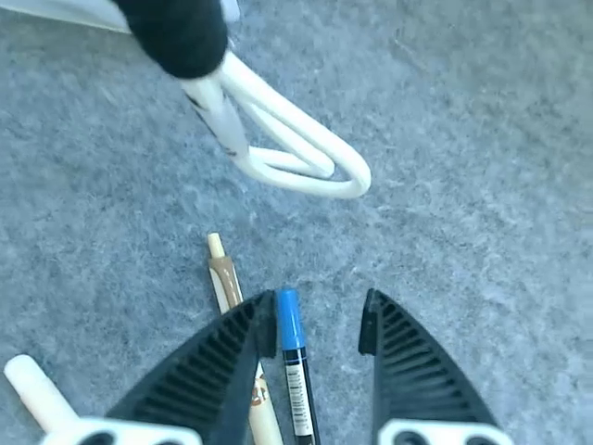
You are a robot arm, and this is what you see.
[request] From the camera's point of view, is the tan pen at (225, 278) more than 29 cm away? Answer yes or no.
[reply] no
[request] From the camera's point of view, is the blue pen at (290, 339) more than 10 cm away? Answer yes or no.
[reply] yes
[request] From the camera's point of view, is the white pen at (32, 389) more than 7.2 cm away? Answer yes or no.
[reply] yes
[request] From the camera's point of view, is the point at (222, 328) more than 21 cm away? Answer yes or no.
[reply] no
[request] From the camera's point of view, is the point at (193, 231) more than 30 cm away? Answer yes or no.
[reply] no
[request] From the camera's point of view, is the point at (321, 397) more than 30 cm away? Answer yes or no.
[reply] no
